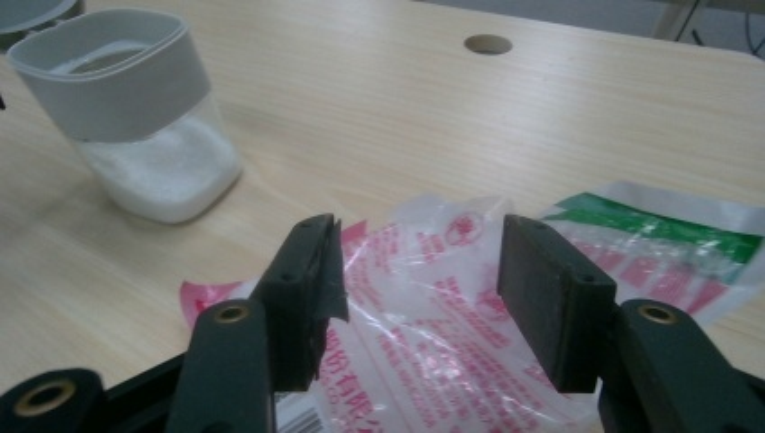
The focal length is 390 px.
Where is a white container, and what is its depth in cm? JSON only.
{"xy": [110, 69], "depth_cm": 17.8}
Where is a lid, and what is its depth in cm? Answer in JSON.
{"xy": [27, 22], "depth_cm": 21.0}
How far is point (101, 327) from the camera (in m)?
0.206
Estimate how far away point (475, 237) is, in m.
0.178
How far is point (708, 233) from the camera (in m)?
0.224
